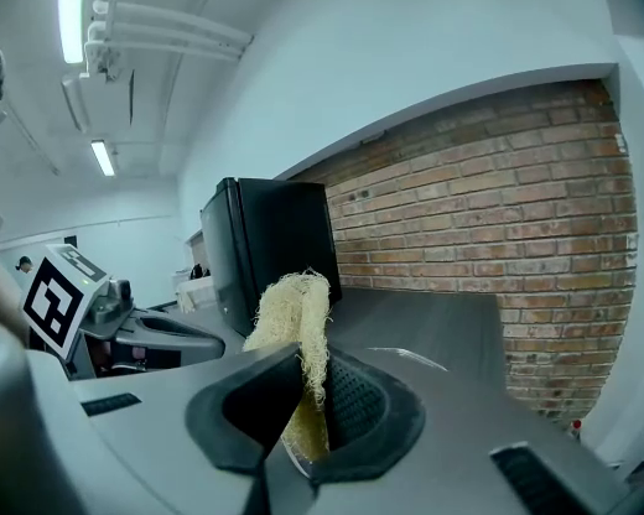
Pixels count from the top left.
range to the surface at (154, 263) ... 289 centimeters.
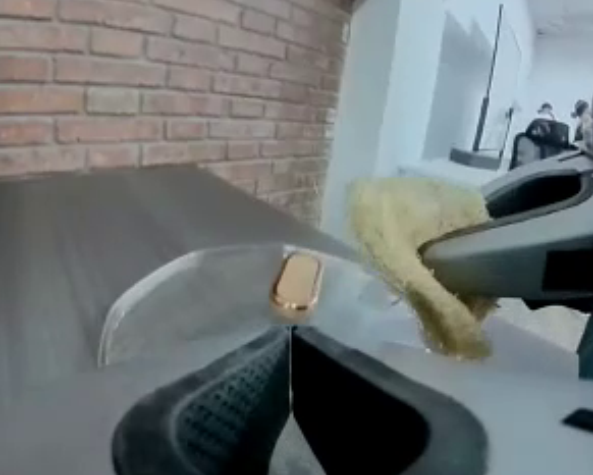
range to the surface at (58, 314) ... 24 centimeters.
